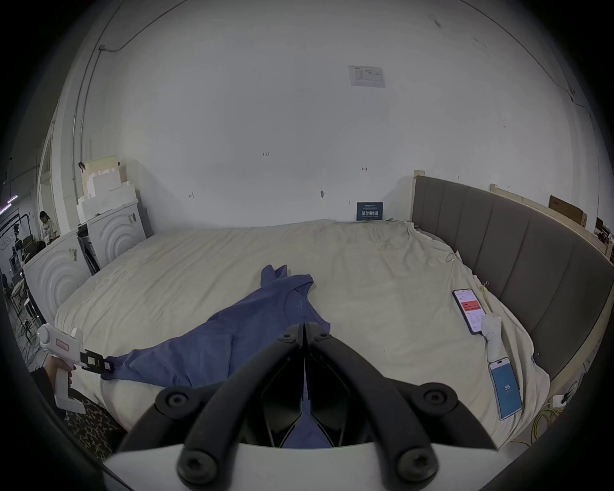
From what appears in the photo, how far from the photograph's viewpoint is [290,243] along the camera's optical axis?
84.6 centimetres

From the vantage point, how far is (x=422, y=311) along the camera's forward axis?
0.40 metres

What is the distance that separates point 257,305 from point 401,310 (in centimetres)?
37.5

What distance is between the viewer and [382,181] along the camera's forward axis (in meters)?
1.04

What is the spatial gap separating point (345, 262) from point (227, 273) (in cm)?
43.8

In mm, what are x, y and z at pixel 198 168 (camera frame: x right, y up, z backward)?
(-786, 558, -1091)

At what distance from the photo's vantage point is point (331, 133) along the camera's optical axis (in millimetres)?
956

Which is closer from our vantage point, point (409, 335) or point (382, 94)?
point (409, 335)

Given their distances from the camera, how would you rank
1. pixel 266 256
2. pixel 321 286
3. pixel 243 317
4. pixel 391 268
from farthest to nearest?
pixel 266 256, pixel 391 268, pixel 321 286, pixel 243 317

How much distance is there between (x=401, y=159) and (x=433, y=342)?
105.9cm

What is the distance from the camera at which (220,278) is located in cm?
60.2

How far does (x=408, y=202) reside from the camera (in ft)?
3.54

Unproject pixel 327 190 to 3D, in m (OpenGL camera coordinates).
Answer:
(0.126, 0.348, -1.106)

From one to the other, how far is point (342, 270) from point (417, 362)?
1.248 ft

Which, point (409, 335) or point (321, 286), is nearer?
point (409, 335)

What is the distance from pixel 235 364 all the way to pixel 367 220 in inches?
39.77

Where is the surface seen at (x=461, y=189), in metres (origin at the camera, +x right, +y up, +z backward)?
(0.605, 0.223, -0.520)

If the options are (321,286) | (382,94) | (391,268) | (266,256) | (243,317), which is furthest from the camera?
(382,94)

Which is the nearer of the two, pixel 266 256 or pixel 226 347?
pixel 226 347

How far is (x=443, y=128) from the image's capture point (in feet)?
2.73

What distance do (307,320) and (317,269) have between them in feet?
0.78

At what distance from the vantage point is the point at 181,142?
1008 millimetres

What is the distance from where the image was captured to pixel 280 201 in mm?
1157
